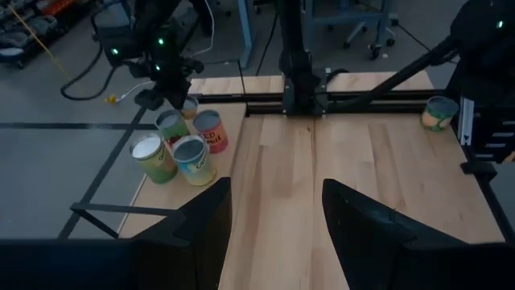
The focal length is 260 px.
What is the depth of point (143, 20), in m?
0.451
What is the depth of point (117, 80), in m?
2.651
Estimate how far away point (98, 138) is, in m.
2.115
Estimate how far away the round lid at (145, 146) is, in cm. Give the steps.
Actual span ≈ 6.2 cm
Edges: (132, 153), (160, 139)
Apparent span = √((160 - 132)² + (153 - 139)²) = 31 px
Distance from the camera = focal length × actual span / apparent span = 260 × 6.2 / 31 = 52.0 cm
